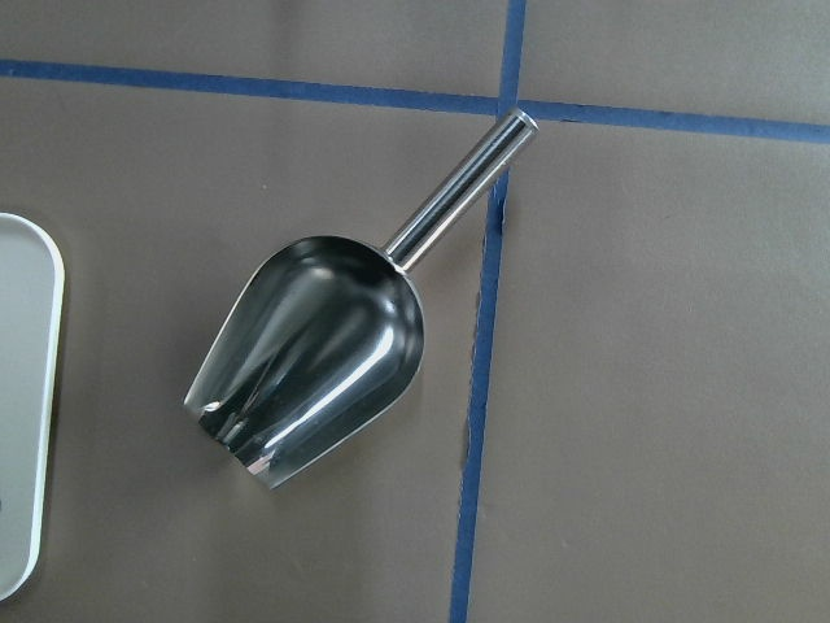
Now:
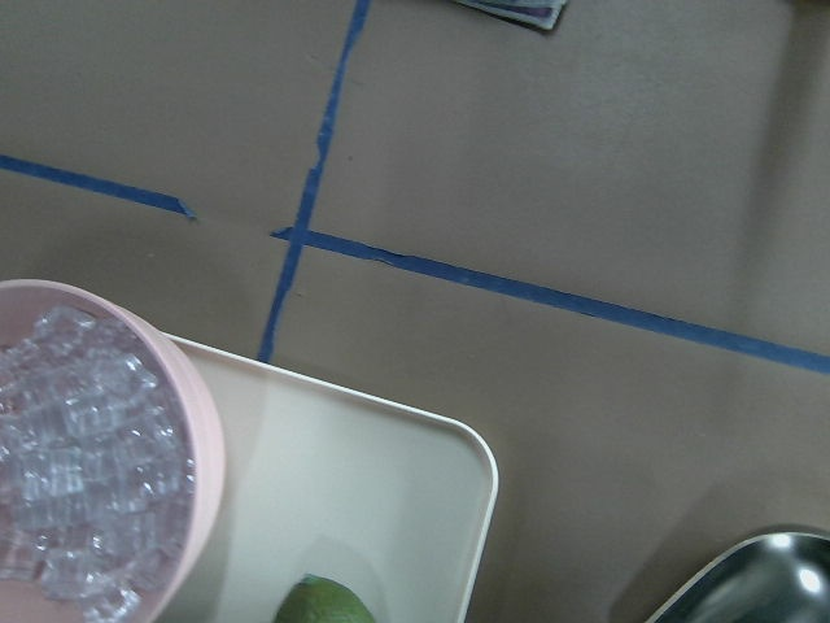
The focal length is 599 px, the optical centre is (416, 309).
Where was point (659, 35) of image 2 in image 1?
out of view
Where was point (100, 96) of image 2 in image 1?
out of view
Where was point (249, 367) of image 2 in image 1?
out of view
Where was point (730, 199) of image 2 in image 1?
out of view
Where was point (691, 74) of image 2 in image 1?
out of view
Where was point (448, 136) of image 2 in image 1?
out of view
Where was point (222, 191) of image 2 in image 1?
out of view
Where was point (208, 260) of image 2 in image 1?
out of view
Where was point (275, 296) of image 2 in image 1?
out of view
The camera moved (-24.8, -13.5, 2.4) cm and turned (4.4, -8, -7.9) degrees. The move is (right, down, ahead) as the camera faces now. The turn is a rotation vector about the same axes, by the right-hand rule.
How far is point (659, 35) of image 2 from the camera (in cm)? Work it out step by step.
Match in image 1: out of view, so can't triangulate
Depth ≈ 36.6 cm
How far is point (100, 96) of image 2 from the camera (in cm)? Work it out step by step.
Match in image 1: out of view, so can't triangulate
Depth ≈ 42.8 cm
